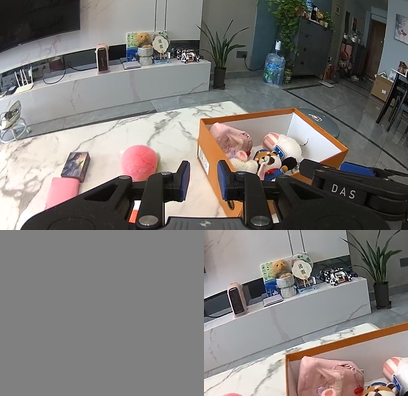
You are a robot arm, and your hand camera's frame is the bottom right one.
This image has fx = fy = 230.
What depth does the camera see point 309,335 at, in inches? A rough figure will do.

69 in

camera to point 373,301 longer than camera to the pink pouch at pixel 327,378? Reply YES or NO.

YES

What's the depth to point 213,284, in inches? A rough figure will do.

70 in

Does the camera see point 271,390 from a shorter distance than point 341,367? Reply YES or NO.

NO

